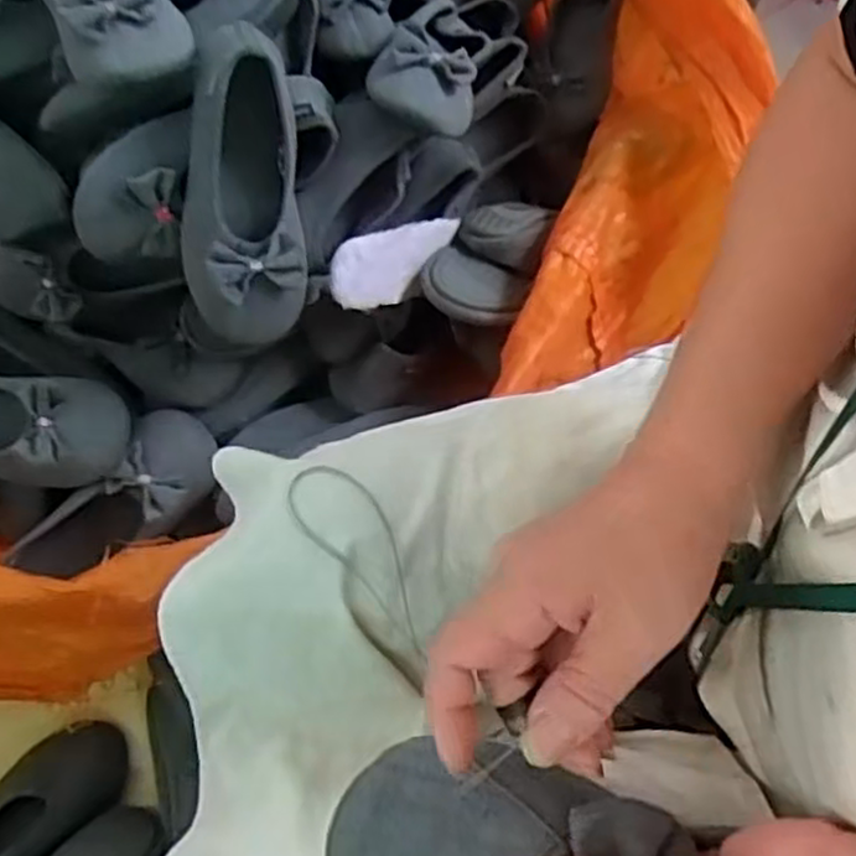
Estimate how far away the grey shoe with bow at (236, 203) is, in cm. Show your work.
Endpoints: (244, 21), (244, 345)
True size: about 25.7 cm
Apparent size = 345 - 21 = 324 px
Focal length: about 870 px
Depth = focal length * true size / apparent size = 870 * 25.7 / 324 = 69.0 cm
